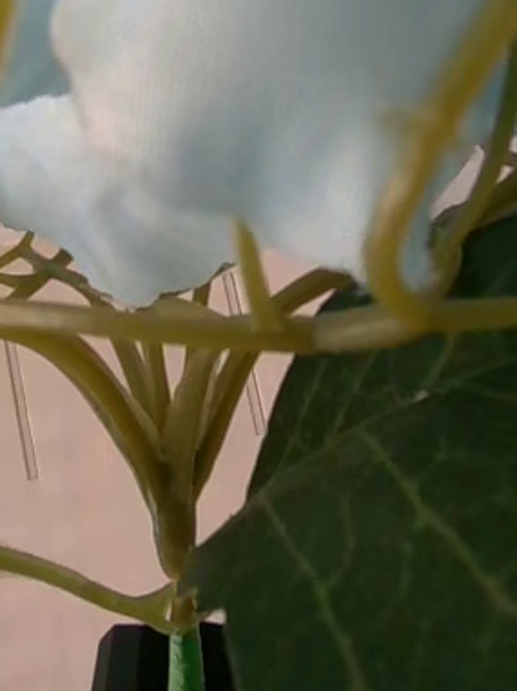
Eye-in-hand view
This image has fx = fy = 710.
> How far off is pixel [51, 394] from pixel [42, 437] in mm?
21 mm
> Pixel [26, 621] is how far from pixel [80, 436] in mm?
89 mm
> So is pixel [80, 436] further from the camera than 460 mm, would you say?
nope
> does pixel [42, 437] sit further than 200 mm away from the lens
yep
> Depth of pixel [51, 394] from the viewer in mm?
330 mm
